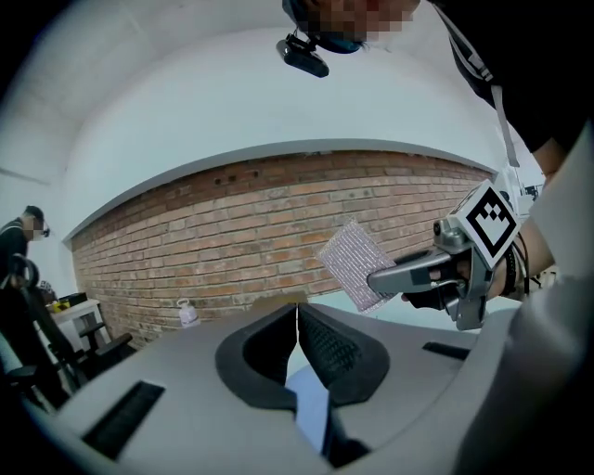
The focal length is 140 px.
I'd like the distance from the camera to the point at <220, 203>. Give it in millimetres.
I'd estimate 599 mm.
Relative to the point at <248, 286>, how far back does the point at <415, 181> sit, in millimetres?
The point at <415, 181> is 177 mm farther back.
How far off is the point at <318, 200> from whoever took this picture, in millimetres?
About 678 mm.
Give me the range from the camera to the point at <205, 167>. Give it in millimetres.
About 521 mm from the camera.
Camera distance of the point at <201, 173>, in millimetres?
Maybe 580 mm.
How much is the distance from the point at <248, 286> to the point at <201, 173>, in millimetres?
597 mm or so.
